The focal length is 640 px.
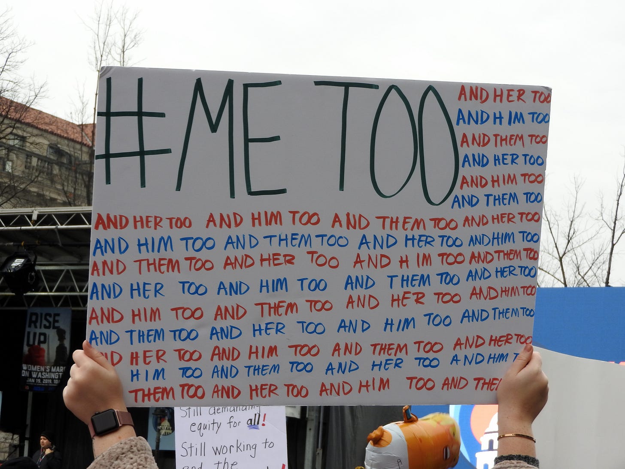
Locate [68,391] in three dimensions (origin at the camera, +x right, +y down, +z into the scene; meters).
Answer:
(-0.57, 0.37, 1.50)

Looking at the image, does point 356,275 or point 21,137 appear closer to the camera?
point 356,275

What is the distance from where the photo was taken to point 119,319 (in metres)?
1.75

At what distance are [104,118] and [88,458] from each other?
13196mm

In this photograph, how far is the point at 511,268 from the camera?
6.29 ft

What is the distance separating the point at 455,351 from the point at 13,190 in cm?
2102

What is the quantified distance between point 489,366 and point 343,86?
914 mm

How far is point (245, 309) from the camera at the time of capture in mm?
1812

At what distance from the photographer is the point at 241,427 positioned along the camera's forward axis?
441 cm

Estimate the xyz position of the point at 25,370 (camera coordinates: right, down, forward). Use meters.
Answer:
(-5.14, 2.44, 11.52)

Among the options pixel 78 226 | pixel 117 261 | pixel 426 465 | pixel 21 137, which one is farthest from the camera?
pixel 21 137

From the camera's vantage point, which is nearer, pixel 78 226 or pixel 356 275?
pixel 356 275

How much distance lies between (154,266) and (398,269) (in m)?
0.70

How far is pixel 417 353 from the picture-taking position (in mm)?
1854

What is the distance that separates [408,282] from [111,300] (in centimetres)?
84

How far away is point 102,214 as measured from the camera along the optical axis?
1.77 metres

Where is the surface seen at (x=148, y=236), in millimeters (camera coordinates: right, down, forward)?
(-457, 7, 1788)

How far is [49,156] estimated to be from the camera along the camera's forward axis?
100ft

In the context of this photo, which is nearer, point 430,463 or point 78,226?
point 430,463

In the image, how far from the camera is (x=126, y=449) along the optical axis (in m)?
1.33

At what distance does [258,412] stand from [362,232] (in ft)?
9.61

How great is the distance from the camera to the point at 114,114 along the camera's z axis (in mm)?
1775

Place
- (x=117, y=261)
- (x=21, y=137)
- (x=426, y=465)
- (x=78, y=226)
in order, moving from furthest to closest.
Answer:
1. (x=21, y=137)
2. (x=78, y=226)
3. (x=426, y=465)
4. (x=117, y=261)
